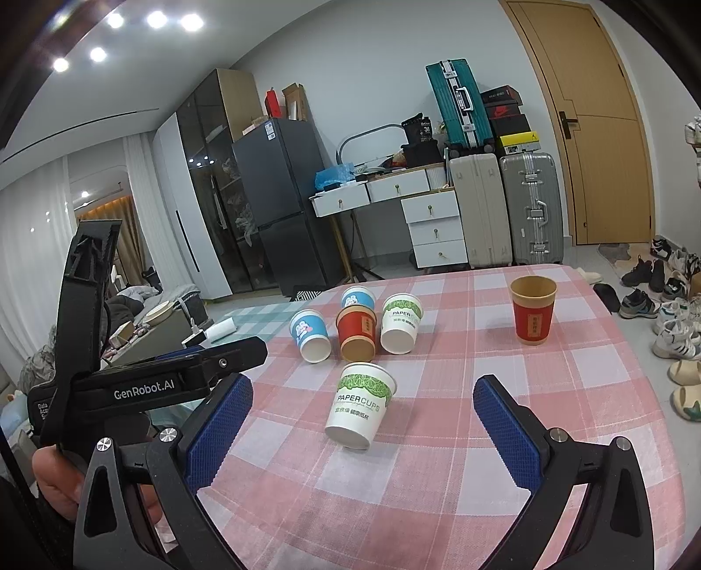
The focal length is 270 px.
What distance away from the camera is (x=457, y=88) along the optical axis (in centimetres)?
114.9

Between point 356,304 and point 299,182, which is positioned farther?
point 299,182

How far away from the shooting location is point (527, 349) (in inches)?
13.11

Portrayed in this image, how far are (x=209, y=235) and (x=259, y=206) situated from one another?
0.931 meters

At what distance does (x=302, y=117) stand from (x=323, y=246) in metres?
1.212

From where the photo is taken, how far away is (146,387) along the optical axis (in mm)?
95

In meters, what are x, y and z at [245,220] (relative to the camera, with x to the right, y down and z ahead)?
(-1.084, -0.775, 2.254)

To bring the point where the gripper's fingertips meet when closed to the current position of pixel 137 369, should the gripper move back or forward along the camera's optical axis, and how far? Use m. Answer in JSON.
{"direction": "back", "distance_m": 0.036}

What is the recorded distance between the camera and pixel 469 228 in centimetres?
152.6

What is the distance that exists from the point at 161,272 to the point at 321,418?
3.170 m

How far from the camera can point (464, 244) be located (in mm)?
1608

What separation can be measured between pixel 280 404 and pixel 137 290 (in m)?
2.385

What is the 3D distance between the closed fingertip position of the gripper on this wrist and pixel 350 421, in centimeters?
15.2

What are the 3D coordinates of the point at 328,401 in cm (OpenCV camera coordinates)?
(-4.8, 14.0, 36.4)

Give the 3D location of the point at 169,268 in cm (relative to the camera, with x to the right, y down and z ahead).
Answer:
(-228.3, -41.6, 257.3)

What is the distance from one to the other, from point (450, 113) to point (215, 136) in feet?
6.886

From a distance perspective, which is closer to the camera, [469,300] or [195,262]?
[469,300]

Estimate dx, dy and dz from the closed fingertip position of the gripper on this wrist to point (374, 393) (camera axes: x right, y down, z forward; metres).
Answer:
(0.013, 0.061, 0.154)

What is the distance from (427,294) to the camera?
58.3 cm

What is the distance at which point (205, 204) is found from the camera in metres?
2.312

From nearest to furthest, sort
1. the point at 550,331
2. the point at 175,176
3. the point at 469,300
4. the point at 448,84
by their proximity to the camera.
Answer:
the point at 550,331 → the point at 469,300 → the point at 448,84 → the point at 175,176

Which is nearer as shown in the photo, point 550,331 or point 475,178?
point 550,331

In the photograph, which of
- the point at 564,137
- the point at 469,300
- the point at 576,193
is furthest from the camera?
the point at 576,193

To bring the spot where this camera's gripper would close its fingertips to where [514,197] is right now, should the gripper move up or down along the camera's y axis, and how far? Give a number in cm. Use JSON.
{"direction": "up", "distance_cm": 66.0}

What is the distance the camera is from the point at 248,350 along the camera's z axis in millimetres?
154

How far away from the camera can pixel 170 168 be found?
2193 millimetres

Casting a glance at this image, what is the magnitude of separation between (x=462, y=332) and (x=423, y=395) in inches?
5.79
